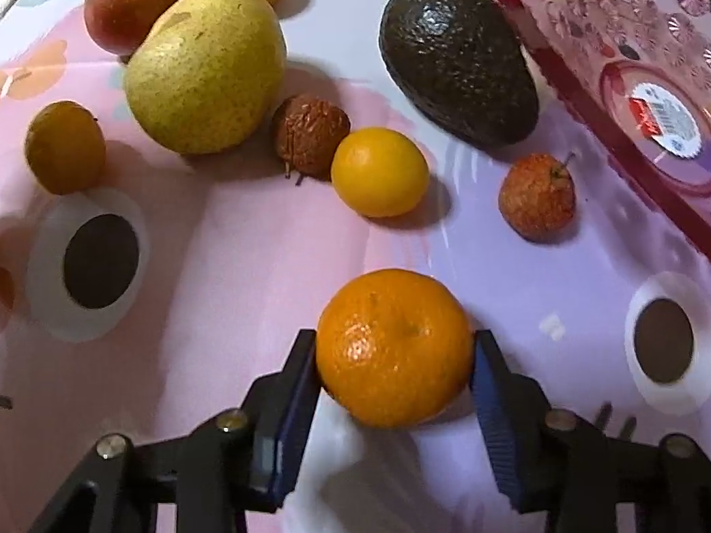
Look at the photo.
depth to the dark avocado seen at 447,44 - 6.0 in.
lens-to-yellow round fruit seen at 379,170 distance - 5.6 in.
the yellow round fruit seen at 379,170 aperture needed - 1.4 in.
